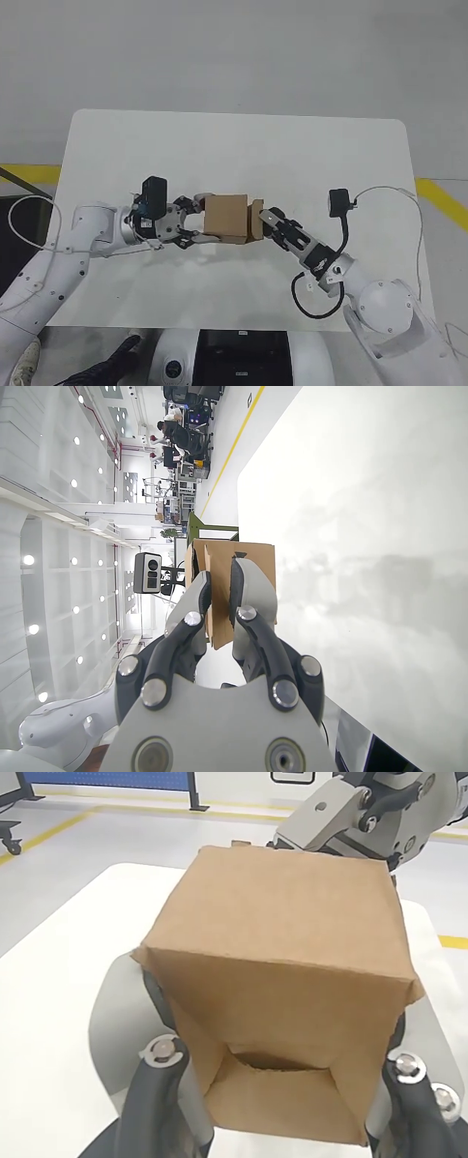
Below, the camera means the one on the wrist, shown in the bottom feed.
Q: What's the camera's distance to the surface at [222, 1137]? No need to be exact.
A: It's about 30cm away.
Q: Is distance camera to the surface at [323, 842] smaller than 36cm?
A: yes
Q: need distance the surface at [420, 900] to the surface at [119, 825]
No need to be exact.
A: Straight line: 222cm.
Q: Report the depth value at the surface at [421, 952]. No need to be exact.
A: 51cm or so.
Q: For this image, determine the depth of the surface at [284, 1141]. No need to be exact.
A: 29cm from the camera.
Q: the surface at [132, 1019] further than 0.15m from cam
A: no
